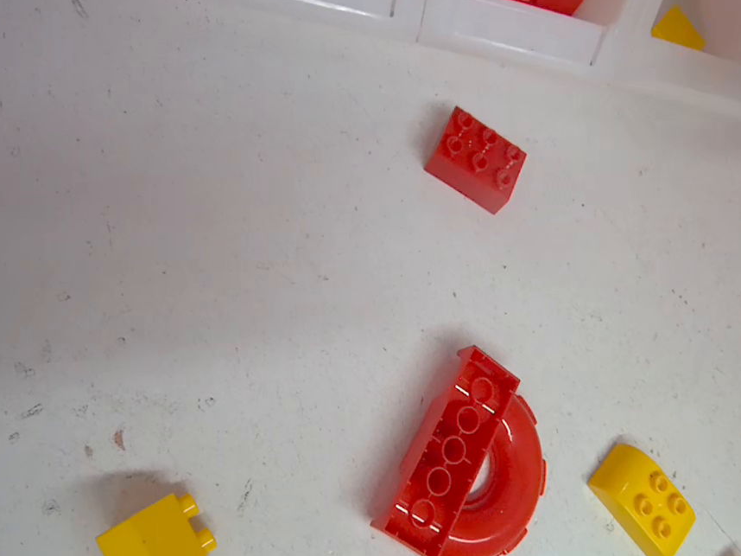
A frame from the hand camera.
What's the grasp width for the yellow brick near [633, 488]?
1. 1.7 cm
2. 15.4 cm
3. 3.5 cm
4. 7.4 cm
3
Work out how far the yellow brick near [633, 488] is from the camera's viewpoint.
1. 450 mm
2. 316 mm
2
